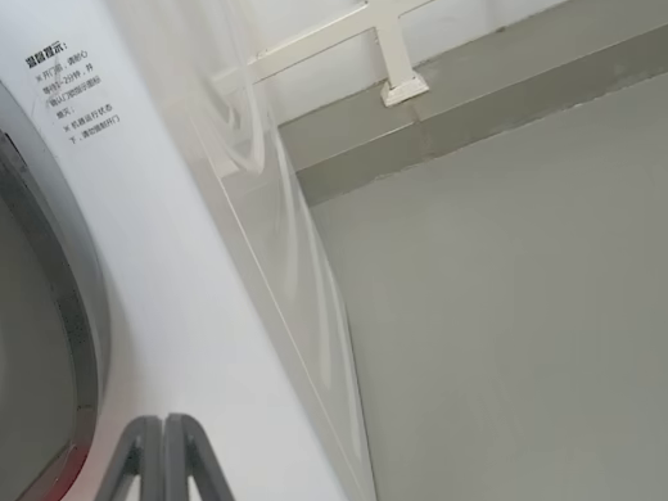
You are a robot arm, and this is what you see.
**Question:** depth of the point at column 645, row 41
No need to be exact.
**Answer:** 111 cm.

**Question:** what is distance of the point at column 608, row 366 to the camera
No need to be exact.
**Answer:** 65 cm.

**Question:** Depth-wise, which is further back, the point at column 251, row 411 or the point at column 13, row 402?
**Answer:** The point at column 251, row 411.

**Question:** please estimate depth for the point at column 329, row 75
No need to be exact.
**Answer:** 112 cm.

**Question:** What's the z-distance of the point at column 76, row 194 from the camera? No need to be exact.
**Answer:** 31 cm.

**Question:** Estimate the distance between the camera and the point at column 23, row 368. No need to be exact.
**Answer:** 31 cm.

